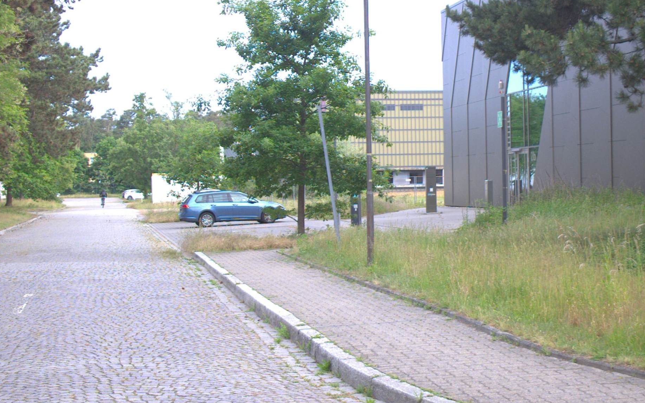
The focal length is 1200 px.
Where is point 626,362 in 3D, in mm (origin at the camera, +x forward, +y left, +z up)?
(9273, -2348, -1237)

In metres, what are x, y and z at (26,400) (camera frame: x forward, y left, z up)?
(8.87, 2.18, -1.46)

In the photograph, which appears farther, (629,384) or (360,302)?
(360,302)

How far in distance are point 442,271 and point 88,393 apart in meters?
7.95

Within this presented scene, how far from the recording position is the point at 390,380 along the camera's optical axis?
31.0 ft

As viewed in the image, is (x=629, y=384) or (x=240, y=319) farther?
(x=240, y=319)

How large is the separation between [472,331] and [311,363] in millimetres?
1703

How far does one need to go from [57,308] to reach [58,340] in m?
3.49

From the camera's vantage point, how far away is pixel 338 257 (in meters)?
20.3

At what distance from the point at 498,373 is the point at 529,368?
33 centimetres

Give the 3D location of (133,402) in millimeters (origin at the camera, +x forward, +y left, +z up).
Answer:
(8779, 1385, -1462)

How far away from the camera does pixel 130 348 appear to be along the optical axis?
11.9 m

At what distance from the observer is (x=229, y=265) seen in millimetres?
23059

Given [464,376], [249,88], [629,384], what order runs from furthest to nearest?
[249,88] > [464,376] > [629,384]

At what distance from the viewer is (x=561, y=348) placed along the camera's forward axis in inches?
401

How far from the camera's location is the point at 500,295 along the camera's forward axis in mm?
13208

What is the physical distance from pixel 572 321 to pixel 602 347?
128 cm

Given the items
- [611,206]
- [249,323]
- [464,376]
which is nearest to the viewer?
[464,376]

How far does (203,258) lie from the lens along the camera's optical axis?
1083 inches

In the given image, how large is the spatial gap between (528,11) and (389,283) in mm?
6421

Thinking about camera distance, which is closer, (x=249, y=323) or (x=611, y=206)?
(x=249, y=323)

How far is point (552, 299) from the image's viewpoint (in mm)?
12277

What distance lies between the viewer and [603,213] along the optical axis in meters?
32.8
